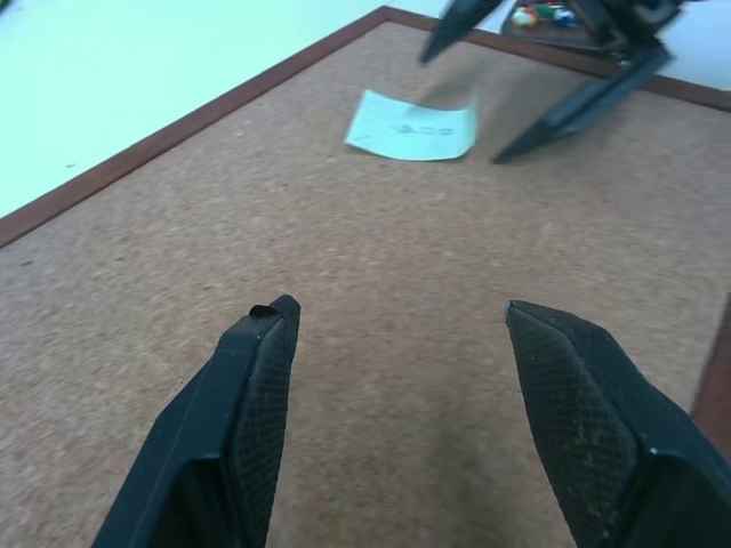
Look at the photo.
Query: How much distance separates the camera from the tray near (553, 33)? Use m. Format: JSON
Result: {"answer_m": 0.316}
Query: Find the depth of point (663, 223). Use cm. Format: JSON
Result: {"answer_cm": 19.2}
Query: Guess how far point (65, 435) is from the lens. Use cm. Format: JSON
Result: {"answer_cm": 14.3}
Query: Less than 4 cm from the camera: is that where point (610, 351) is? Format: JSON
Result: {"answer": false}
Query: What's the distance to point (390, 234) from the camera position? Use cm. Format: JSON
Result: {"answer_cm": 19.4}
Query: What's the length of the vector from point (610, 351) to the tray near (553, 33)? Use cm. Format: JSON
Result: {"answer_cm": 31.9}
